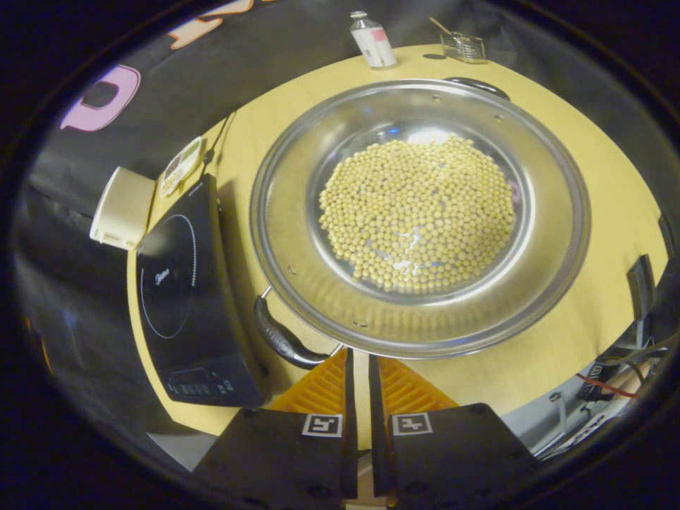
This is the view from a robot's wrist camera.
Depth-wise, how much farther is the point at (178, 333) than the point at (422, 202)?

approximately 3.5 centimeters

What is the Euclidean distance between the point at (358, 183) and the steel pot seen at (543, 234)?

approximately 19.4 centimeters

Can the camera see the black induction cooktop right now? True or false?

true

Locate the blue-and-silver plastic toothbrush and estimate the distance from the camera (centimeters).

not visible

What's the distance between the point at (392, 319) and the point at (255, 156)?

approximately 34.7 centimeters

